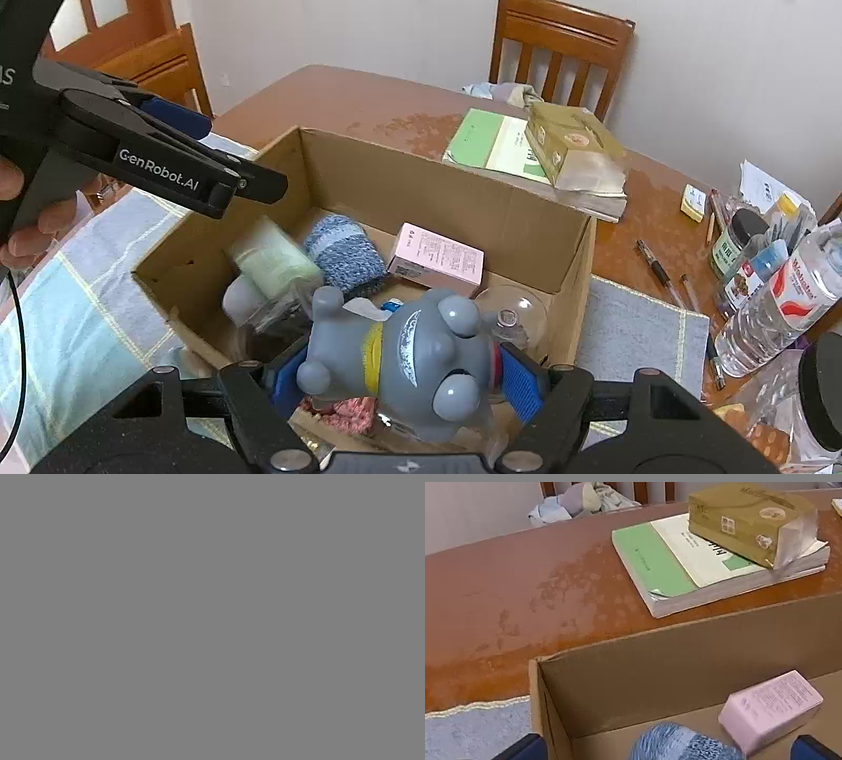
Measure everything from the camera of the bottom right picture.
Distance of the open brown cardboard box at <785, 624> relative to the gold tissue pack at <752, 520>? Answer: Straight line: 168 mm.
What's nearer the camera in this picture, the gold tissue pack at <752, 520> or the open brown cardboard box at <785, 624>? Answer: The closer one is the open brown cardboard box.
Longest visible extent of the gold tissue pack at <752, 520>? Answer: Estimated 158 mm.
